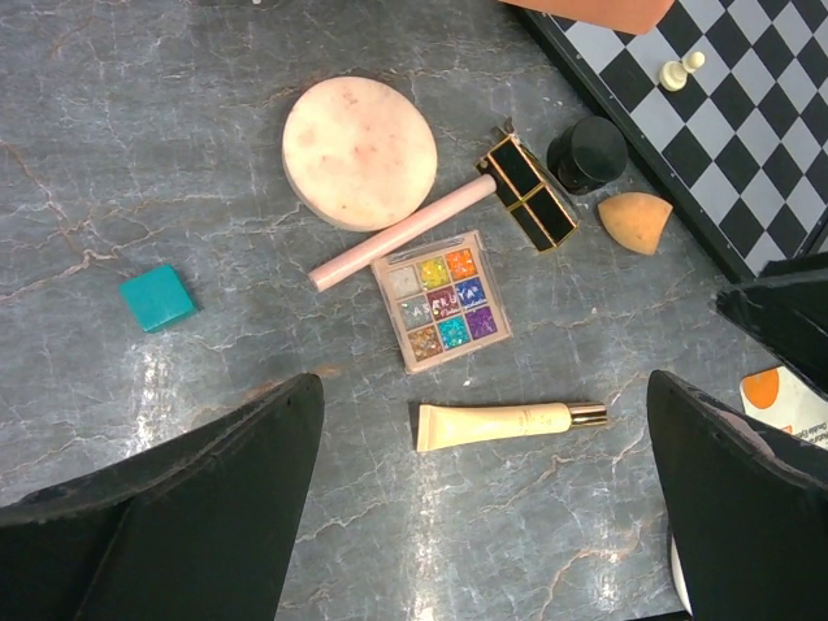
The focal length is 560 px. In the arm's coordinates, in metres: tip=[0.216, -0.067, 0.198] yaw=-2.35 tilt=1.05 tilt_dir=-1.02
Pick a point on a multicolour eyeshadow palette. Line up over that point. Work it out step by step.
Multicolour eyeshadow palette: pixel (441, 292)
Spot straight below the gripper: (358, 382)
Error right in the image ≈ 0.049 m
Error up in the image ≈ 0.054 m
Image right, in the arm's axes = (cos(yaw), sin(yaw)) = (cos(-2.35), sin(-2.35)) = (-0.703, -0.711)
Image up, in the arm's axes = (-sin(yaw), cos(yaw)) = (0.711, -0.703)
Move = error right * image right + error up * image up = 0.049 * (-0.703, -0.711) + 0.054 * (0.711, -0.703) = (0.004, -0.073) m
Target = tip + move = (0.216, -0.067) + (0.004, -0.073) = (0.220, -0.140) m
Distance to move = sqrt(0.004^2 + (-0.073)^2) = 0.073 m
Lined up already (within 0.02 m)? 0.073 >= 0.02, so no
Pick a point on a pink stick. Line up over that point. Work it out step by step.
Pink stick: pixel (352, 260)
Spot straight below the gripper: (358, 382)
Error right in the image ≈ -0.006 m
Error up in the image ≈ 0.069 m
Image right, in the arm's axes = (cos(yaw), sin(yaw)) = (cos(-2.35), sin(-2.35)) = (-0.703, -0.711)
Image up, in the arm's axes = (-sin(yaw), cos(yaw)) = (0.711, -0.703)
Move = error right * image right + error up * image up = -0.006 * (-0.703, -0.711) + 0.069 * (0.711, -0.703) = (0.053, -0.044) m
Target = tip + move = (0.216, -0.067) + (0.053, -0.044) = (0.269, -0.111) m
Distance to move = sqrt(0.053^2 + (-0.044)^2) = 0.069 m
Lined up already (within 0.02 m)? 0.069 >= 0.02, so no
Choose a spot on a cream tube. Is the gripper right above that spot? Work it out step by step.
Cream tube: pixel (451, 425)
Spot straight below the gripper: (358, 382)
Error right in the image ≈ 0.054 m
Error up in the image ≈ -0.026 m
Image right, in the arm's axes = (cos(yaw), sin(yaw)) = (cos(-2.35), sin(-2.35)) = (-0.703, -0.711)
Image up, in the arm's axes = (-sin(yaw), cos(yaw)) = (0.711, -0.703)
Move = error right * image right + error up * image up = 0.054 * (-0.703, -0.711) + (-0.026) * (0.711, -0.703) = (-0.056, -0.020) m
Target = tip + move = (0.216, -0.067) + (-0.056, -0.020) = (0.160, -0.087) m
Distance to move = sqrt((-0.056)^2 + (-0.020)^2) = 0.059 m
Lined up (within 0.02 m)? 0.059 >= 0.02, so no
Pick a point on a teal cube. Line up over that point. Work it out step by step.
Teal cube: pixel (154, 292)
Spot straight below the gripper: (358, 382)
Error right in the image ≈ -0.102 m
Error up in the image ≈ 0.043 m
Image right, in the arm's axes = (cos(yaw), sin(yaw)) = (cos(-2.35), sin(-2.35)) = (-0.703, -0.711)
Image up, in the arm's axes = (-sin(yaw), cos(yaw)) = (0.711, -0.703)
Move = error right * image right + error up * image up = -0.102 * (-0.703, -0.711) + 0.043 * (0.711, -0.703) = (0.102, 0.042) m
Target = tip + move = (0.216, -0.067) + (0.102, 0.042) = (0.318, -0.025) m
Distance to move = sqrt(0.102^2 + 0.042^2) = 0.110 m
Lined up already (within 0.02 m)? 0.110 >= 0.02, so no
